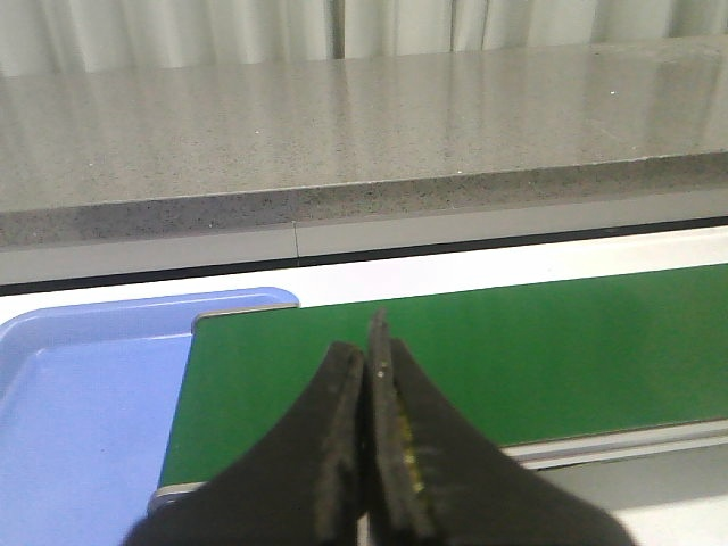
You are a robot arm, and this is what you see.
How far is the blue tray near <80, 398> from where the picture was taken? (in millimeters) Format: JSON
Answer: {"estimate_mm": 439}
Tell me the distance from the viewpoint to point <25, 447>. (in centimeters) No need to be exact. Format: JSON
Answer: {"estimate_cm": 40}
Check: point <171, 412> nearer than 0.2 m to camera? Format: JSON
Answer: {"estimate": false}
